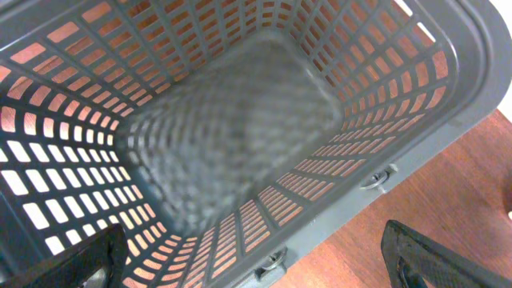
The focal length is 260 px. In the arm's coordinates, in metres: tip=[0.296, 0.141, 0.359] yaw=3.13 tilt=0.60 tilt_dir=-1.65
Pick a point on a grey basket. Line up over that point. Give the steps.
Grey basket: at (448, 72)
Going straight down, the gripper lands at: (245, 193)
Offset right in the picture ≈ 0.188 m
Offset up in the picture ≈ 0.124 m
Picture right, in the arm's axes = (cos(yaw), sin(yaw)) = (cos(3.13), sin(3.13)) = (-1.000, 0.012)
Picture up, in the arm's axes = (-sin(yaw), cos(yaw)) = (-0.012, -1.000)
Move = offset right * picture right + offset up * picture up = 0.188 * (-1.000, 0.012) + 0.124 * (-0.012, -1.000) = (-0.189, -0.122) m
Target = tip + move = (0.296, 0.141) + (-0.189, -0.122) = (0.107, 0.019) m
Distance to move = sqrt((-0.189)^2 + (-0.122)^2) = 0.225 m
Lined up before the move (within 0.02 m)? 0.225 >= 0.02, so no
